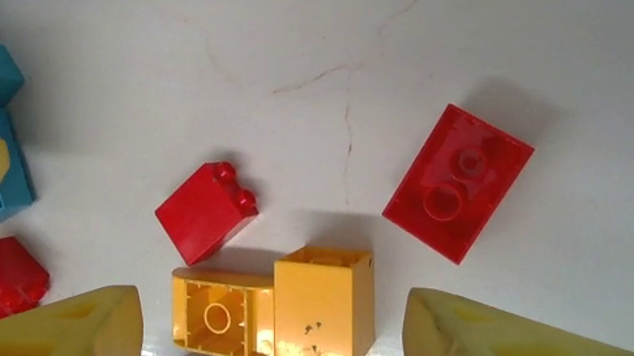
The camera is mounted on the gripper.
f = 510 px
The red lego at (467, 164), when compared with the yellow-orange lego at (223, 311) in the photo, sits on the right.
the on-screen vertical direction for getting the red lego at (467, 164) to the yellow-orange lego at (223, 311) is down
